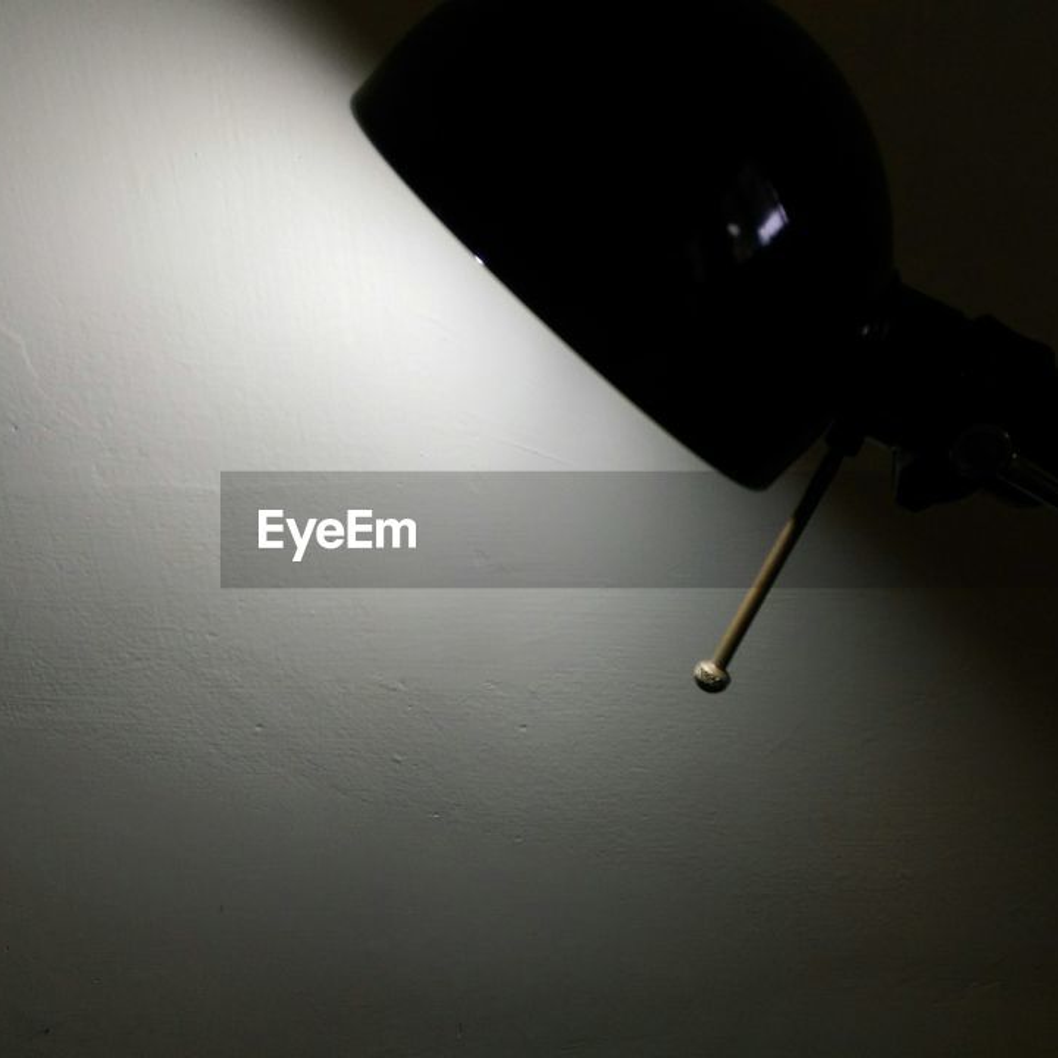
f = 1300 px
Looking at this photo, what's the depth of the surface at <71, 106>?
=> 44.9 cm
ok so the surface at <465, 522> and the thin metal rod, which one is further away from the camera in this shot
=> the surface at <465, 522>
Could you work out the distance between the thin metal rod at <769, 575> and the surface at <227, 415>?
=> 22.7 cm
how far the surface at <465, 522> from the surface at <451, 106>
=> 22.6 cm
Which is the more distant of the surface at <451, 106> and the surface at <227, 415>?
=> the surface at <227, 415>
